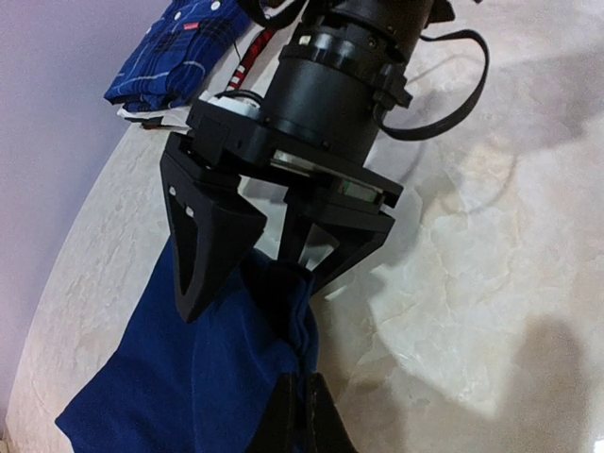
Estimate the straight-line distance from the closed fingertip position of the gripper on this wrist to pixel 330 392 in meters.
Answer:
0.083

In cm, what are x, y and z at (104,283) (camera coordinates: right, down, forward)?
(-22.0, 7.0, 31.2)

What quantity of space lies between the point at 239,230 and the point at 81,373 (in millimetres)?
311

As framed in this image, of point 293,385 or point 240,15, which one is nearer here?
point 293,385

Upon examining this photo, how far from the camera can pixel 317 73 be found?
120 mm

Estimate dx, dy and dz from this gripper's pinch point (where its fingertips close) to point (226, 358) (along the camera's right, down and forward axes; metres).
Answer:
(-0.039, 0.020, 0.065)

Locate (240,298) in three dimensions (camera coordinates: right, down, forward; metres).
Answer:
(-0.031, 0.041, 0.164)

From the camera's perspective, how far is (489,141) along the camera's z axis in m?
0.188

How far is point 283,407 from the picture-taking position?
7.2 cm

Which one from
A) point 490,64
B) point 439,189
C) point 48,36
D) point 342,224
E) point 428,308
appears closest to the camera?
point 342,224

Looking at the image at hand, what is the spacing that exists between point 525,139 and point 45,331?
1.906 feet

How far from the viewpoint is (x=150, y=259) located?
29.0 cm

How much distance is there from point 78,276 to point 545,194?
488 mm

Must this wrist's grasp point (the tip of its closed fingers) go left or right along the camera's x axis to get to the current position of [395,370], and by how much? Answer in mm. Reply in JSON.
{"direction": "right", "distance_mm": 51}

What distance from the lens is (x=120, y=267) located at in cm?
31.0

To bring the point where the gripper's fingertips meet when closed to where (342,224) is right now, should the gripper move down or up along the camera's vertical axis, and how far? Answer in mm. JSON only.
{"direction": "up", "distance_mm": 52}

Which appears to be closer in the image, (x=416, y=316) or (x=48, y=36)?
(x=416, y=316)

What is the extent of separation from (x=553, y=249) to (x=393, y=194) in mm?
100

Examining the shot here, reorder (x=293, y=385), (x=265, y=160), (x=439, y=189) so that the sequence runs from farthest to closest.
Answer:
(x=439, y=189), (x=265, y=160), (x=293, y=385)

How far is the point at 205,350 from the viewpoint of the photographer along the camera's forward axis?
0.175m

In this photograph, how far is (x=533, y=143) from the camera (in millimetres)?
171

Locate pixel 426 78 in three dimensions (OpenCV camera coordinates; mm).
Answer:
(107, -121, 239)

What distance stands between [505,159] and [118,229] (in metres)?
0.395

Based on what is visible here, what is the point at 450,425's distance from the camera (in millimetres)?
127

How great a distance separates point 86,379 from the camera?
0.258 m

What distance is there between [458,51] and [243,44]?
0.806 feet

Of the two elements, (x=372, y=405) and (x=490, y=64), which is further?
(x=490, y=64)
